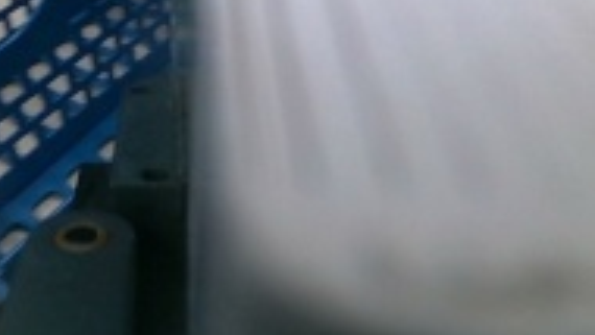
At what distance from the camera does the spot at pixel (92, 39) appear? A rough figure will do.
32 cm
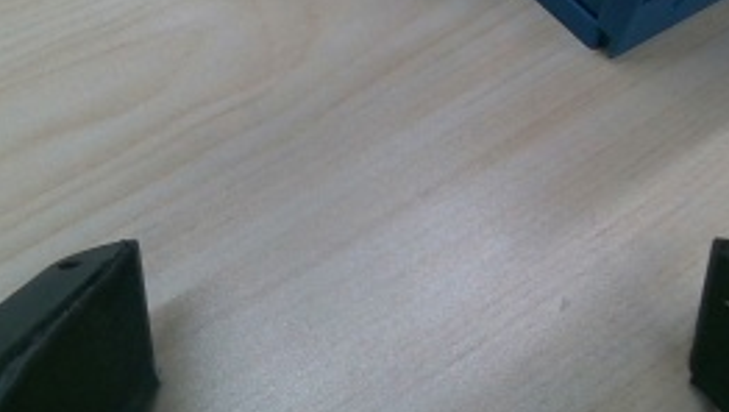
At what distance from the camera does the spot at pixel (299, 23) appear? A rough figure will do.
14 cm
